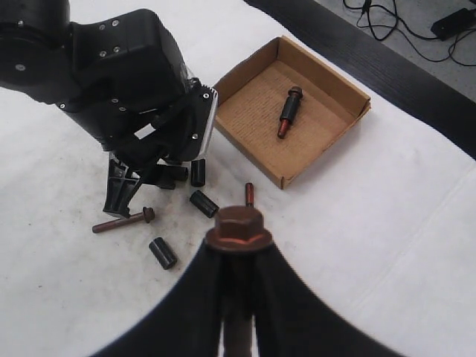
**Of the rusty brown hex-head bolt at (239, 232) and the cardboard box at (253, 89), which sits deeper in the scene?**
Farther: the cardboard box

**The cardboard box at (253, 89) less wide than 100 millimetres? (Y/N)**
N

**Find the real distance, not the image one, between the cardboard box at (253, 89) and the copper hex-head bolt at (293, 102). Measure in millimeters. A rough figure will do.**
~63 millimetres

